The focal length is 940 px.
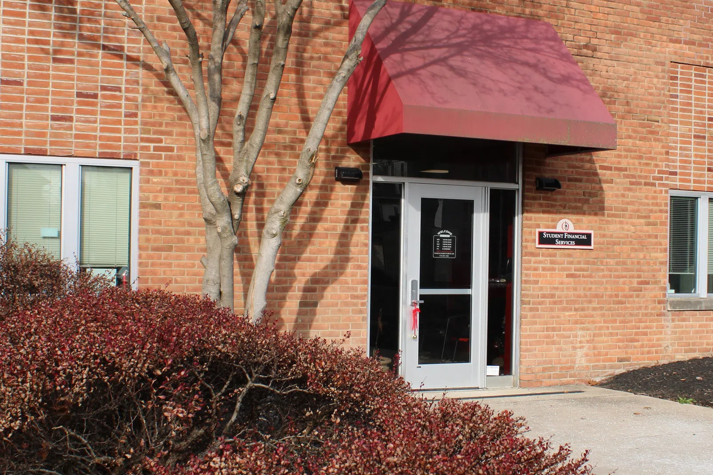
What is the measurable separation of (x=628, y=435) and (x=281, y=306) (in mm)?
3717

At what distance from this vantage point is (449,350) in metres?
10.5

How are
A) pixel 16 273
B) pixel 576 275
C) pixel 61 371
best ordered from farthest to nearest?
pixel 576 275
pixel 16 273
pixel 61 371

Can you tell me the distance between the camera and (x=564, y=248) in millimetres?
11065

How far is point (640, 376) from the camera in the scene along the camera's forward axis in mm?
11143

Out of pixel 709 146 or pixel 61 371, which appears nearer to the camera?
pixel 61 371

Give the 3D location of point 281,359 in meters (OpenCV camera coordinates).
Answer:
(-0.33, 0.55, 4.28)

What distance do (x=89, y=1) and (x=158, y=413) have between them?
6.35 meters

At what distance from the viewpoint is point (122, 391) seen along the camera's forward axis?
4.02m

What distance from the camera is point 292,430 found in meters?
4.19

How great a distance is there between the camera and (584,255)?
11.2 metres

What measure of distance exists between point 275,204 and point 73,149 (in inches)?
86.9

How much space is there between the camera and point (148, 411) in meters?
4.08

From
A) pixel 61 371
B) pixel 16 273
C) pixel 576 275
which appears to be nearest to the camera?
pixel 61 371

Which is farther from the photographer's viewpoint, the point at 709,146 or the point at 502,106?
the point at 709,146

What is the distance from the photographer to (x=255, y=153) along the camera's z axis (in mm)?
8631

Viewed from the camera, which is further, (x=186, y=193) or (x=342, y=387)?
(x=186, y=193)

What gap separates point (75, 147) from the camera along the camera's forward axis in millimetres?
9276

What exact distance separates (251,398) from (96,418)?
0.70 metres

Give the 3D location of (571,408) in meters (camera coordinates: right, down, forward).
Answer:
(2.20, 1.75, 9.43)

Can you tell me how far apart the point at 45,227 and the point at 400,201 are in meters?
3.59

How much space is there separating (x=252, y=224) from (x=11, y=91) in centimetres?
255

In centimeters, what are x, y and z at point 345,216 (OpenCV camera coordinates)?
(-11, -22, 1008)
